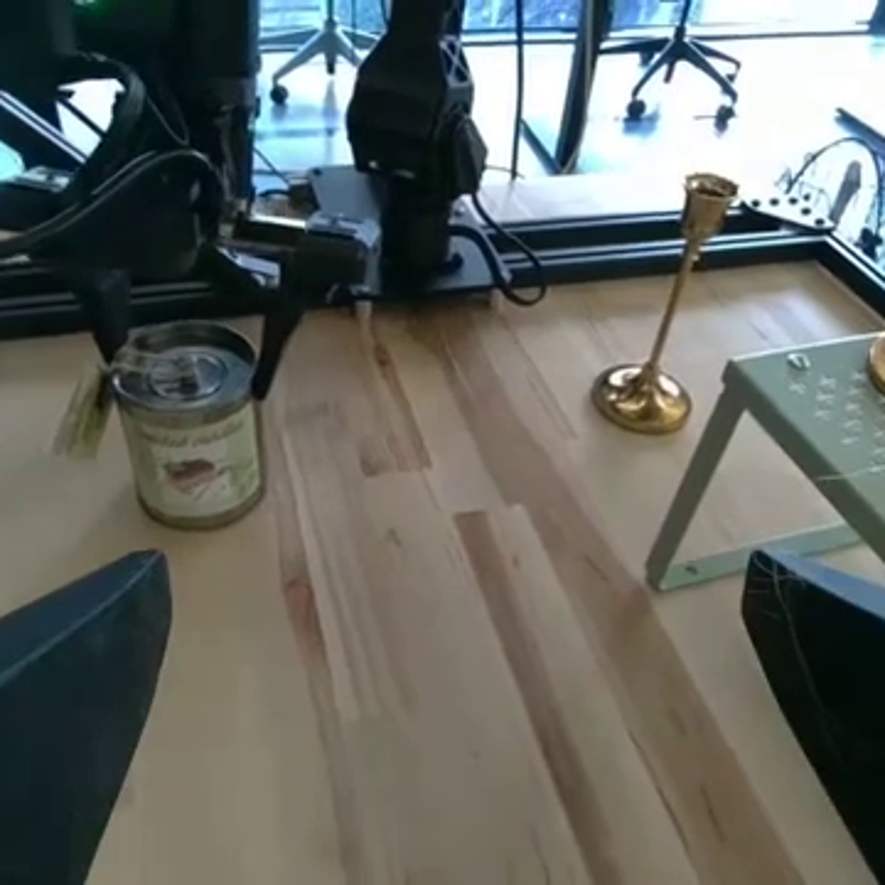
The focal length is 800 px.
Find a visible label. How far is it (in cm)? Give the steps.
Location: (195, 463)
Endpoints: (136, 470), (255, 458)
Apparent span = sqrt((255 - 136)^2 + (470 - 458)^2) = 120 px
Actual span: about 6.6 cm
Distance from the camera = focal length * actual span / apparent span = 800 * 6.6 / 120 = 44.0 cm
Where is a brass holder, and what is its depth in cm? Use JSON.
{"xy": [637, 394], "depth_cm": 54.1}
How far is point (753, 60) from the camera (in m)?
3.60
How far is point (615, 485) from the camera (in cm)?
49.8
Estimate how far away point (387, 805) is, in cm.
35.0
